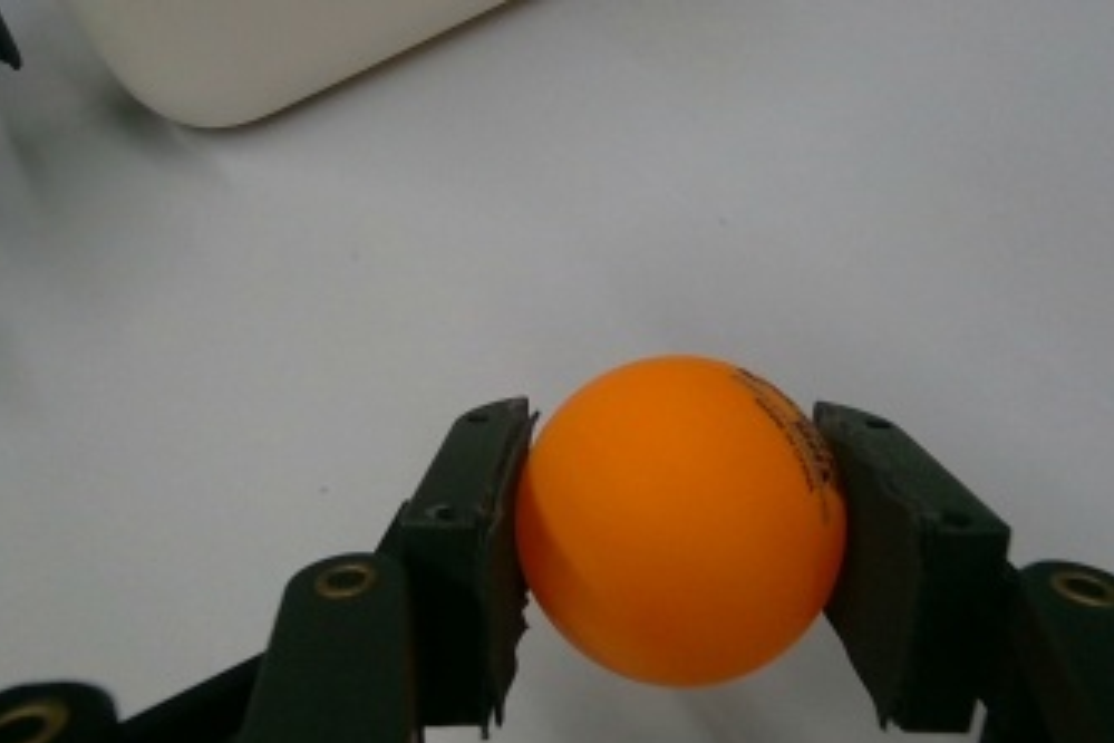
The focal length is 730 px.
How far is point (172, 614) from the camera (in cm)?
15.7
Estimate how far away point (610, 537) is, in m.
0.075
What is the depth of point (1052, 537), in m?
0.149
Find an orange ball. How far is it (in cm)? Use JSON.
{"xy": [680, 510], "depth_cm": 7.4}
